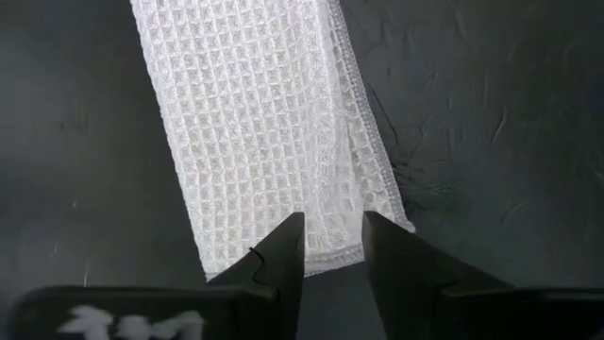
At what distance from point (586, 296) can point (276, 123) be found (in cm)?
13.7

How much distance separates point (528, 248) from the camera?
0.150 meters

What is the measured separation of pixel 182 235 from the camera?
175 millimetres

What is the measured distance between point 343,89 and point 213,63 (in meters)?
0.070

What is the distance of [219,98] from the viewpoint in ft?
0.523

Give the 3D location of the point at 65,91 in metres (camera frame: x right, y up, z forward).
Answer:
(-0.141, 0.048, 0.180)

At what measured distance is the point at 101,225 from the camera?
0.183m

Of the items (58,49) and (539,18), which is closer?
(539,18)

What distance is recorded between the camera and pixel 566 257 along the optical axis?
148 millimetres

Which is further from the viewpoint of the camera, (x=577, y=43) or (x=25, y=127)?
(x=25, y=127)

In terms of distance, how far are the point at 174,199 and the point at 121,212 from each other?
0.116ft

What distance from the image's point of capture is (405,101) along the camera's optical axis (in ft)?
0.505

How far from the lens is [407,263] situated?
69 mm

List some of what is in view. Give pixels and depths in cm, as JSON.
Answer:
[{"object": "strip", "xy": [329, 250], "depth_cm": 14.8}]

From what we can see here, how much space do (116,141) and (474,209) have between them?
20.0 cm

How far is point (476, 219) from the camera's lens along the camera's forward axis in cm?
15.2

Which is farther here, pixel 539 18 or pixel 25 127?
pixel 25 127

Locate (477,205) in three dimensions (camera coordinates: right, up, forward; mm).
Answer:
(87, -16, 152)
